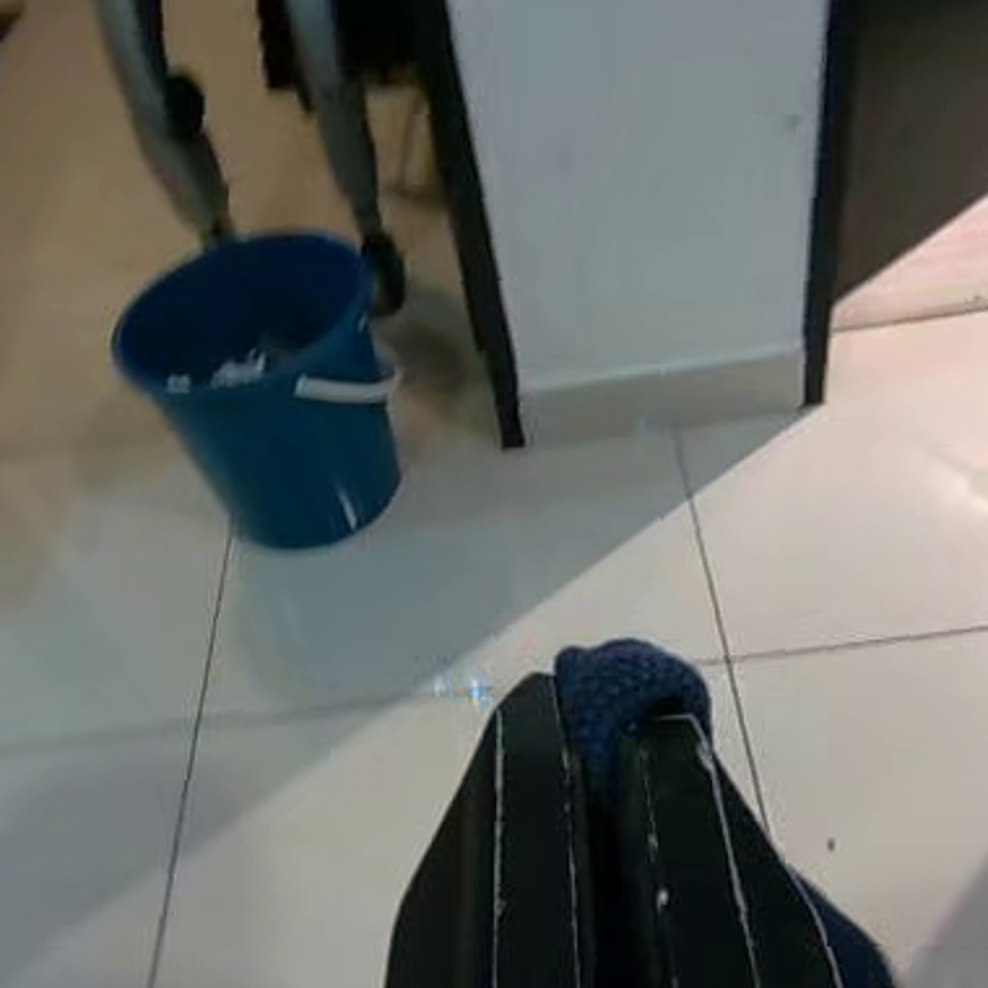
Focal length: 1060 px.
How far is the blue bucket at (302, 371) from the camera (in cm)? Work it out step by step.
True span ≈ 22.1 cm
Endpoints: (190, 454), (368, 324)
Span in the image = √((368 − 190)² + (454 − 324)²) = 220 px
Depth = focal length × true span / span in the image = 1060 × 22.1 / 220 = 106.5 cm
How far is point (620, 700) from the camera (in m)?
0.090
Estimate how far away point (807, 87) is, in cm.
90.5
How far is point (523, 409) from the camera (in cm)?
114.0
